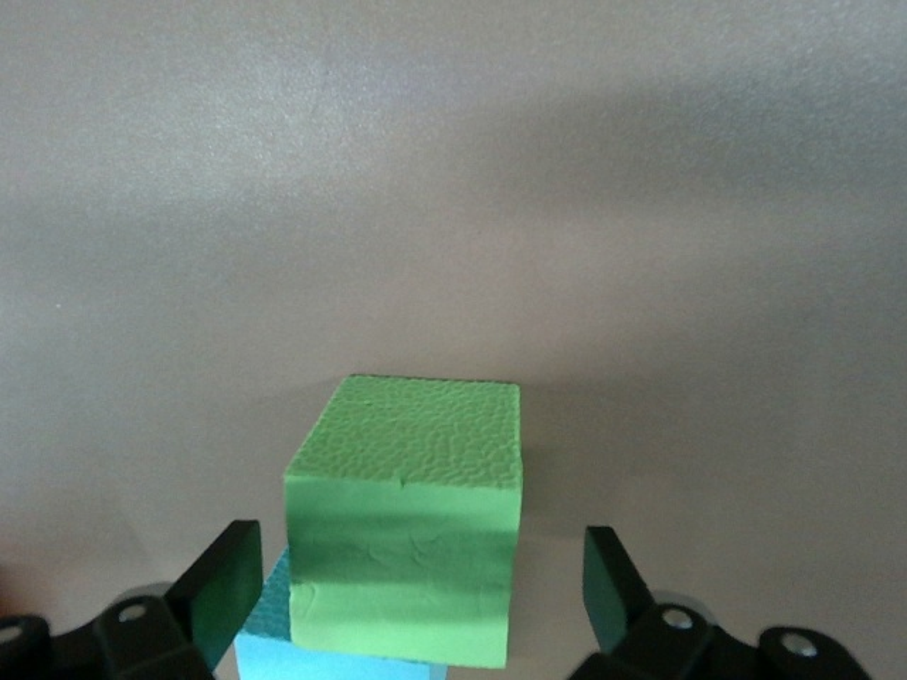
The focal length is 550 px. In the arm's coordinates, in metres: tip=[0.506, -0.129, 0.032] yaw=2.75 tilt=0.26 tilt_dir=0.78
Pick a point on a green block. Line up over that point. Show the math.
Green block: pixel (404, 531)
Where the gripper would land: (423, 553)
Error right in the picture ≈ 0.000 m
Error up in the picture ≈ 0.024 m
Picture right, in the arm's axes = (cos(yaw), sin(yaw)) = (cos(2.75), sin(2.75)) = (-0.924, 0.382)
Picture up, in the arm's axes = (-sin(yaw), cos(yaw)) = (-0.382, -0.924)
Move = error right × picture right + error up × picture up = 0.000 × (-0.924, 0.382) + 0.024 × (-0.382, -0.924) = (-0.009, -0.022) m
New position = tip + move = (0.506, -0.129) + (-0.009, -0.022) = (0.497, -0.151) m
Distance to move = √((-0.009)² + (-0.022)²) = 0.024 m
Lined up to begin with (within 0.02 m)? 0.024 ≥ 0.02, so no
